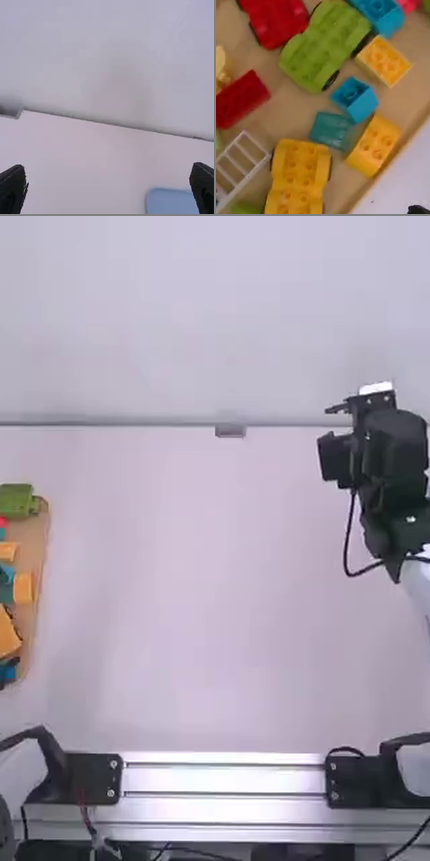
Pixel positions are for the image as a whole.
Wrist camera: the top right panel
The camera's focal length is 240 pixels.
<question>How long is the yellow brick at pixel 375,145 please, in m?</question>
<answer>0.061m</answer>
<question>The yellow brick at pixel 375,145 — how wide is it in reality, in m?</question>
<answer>0.033m</answer>
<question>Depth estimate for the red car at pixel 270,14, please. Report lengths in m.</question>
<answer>0.250m</answer>
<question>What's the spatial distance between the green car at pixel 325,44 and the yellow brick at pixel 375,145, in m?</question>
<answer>0.116m</answer>
